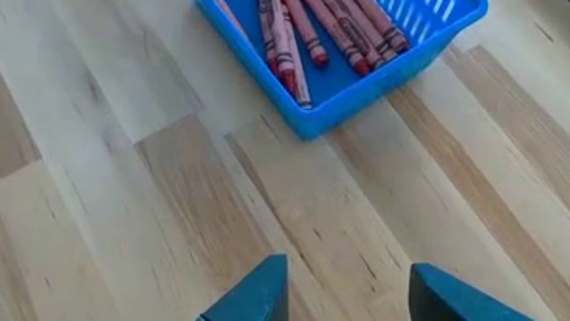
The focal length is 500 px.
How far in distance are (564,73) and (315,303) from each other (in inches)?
7.91

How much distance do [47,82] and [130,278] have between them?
127 millimetres

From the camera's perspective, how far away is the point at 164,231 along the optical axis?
25.9 centimetres

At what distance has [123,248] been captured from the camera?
0.26m

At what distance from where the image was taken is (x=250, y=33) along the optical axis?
30.4 centimetres

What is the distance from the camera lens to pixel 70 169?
274 millimetres

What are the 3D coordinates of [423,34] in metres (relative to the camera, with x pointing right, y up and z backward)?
(0.079, 0.071, -0.285)

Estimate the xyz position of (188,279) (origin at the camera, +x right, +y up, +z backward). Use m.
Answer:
(-0.047, -0.059, -0.249)

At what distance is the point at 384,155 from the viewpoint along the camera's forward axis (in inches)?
10.79

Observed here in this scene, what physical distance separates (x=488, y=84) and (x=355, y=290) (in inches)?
5.73

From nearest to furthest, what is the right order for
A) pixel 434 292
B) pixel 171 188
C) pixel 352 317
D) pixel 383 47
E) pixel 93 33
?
pixel 434 292, pixel 352 317, pixel 171 188, pixel 383 47, pixel 93 33

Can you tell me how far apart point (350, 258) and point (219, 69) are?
0.13 metres

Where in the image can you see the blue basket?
(429, 30)

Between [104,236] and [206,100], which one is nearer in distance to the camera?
[104,236]

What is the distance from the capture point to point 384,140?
278mm

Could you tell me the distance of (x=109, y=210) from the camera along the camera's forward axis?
26.5 centimetres

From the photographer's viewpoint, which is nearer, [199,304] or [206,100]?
[199,304]

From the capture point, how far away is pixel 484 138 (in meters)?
0.28
